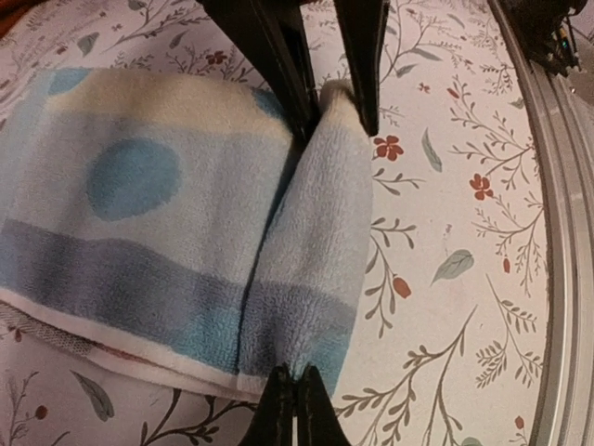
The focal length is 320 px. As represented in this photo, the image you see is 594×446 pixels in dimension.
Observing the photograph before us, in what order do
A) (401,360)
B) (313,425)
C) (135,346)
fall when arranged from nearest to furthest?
(313,425) → (135,346) → (401,360)

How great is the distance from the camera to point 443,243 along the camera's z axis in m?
0.15

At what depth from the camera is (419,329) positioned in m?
0.13

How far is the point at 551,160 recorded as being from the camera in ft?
0.62

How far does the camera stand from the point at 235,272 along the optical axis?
114 mm

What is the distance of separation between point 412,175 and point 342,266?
0.09 m

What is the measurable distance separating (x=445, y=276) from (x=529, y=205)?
0.297ft

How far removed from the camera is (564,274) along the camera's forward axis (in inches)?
5.90

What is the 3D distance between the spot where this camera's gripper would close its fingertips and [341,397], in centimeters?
3.5

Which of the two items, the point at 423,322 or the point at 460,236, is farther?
the point at 460,236

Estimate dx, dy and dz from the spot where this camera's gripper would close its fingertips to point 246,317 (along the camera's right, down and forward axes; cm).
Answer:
(-1.7, -1.8, 1.1)

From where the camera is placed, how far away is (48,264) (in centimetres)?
11.1

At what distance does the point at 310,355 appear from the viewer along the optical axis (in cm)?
8.9

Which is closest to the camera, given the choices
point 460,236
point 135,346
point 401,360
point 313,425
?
point 313,425

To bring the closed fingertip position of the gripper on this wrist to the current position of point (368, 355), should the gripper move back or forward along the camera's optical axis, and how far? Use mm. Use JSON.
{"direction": "forward", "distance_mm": 29}

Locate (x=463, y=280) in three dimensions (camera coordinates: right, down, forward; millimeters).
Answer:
(85, 31, 141)

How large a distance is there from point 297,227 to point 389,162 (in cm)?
8.3

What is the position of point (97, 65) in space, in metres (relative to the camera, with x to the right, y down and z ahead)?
(-0.137, -0.107, 0.174)

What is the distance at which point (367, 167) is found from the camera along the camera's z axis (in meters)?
0.12

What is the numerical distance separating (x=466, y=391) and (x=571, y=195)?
0.17 meters

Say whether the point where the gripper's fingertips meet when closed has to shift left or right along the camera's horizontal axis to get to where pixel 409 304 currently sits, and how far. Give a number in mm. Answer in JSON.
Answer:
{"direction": "right", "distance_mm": 52}

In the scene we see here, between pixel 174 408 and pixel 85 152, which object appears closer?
pixel 174 408

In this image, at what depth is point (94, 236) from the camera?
0.380 ft

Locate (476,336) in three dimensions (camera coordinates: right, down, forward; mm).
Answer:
(89, 58, 130)

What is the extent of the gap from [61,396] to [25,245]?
7.1 cm

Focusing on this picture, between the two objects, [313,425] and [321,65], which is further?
[321,65]

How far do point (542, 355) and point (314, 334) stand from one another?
144 millimetres
